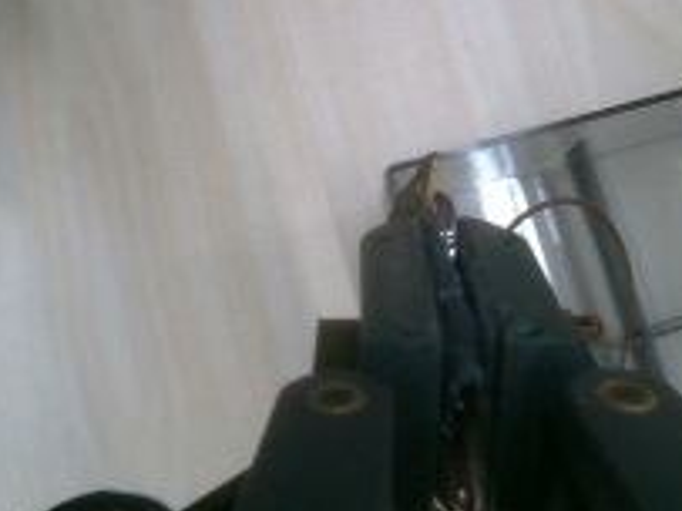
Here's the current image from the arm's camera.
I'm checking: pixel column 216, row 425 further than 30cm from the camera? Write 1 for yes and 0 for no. 0
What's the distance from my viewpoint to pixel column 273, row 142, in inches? 9.3in
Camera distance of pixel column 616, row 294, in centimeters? 22.3cm
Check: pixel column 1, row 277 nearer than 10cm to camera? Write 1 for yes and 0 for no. 0
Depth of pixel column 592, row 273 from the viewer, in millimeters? 225mm
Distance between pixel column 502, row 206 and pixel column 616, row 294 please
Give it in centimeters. 4.4cm
